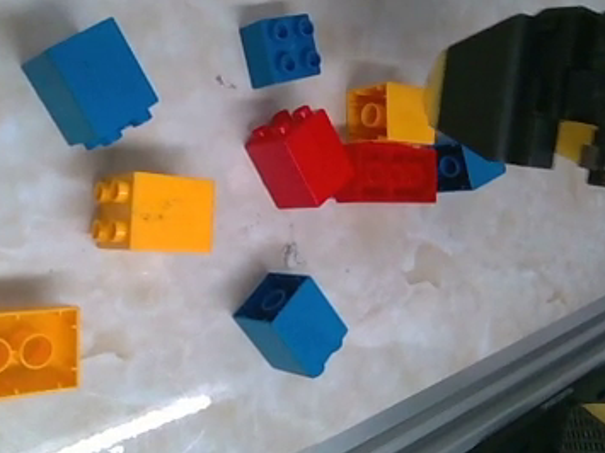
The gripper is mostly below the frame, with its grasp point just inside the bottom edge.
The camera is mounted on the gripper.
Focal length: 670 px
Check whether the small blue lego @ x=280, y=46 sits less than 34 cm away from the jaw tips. yes
